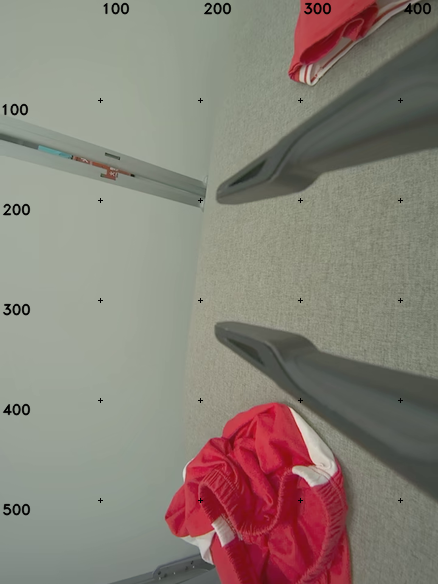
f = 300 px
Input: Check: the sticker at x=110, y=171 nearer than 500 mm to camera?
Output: no
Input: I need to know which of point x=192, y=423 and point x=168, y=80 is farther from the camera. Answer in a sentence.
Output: Point x=168, y=80 sits farther back.
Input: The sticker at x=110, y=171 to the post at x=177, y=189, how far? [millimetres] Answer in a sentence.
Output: They're about 171 mm apart.
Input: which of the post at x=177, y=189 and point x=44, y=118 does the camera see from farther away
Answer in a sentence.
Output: The more distant is the post at x=177, y=189.
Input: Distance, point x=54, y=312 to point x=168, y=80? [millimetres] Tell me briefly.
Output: 641 mm
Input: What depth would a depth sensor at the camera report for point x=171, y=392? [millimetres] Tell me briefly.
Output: 787 mm, roughly.
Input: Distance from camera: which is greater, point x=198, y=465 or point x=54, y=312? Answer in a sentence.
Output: That would be point x=54, y=312.
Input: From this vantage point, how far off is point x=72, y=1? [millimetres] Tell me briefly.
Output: Around 597 mm.
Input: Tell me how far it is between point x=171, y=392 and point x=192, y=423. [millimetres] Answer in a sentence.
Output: My estimate is 366 mm.
